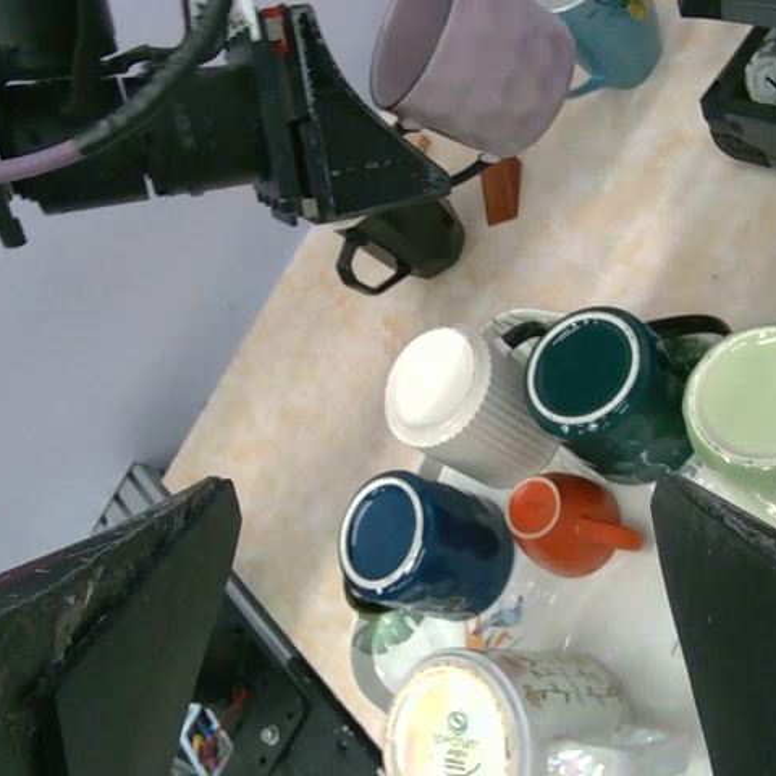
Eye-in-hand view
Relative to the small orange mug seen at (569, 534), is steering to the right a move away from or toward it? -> toward
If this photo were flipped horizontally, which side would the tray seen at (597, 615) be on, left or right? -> left
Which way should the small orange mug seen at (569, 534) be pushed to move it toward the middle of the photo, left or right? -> left
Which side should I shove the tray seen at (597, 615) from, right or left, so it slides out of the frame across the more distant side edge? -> right
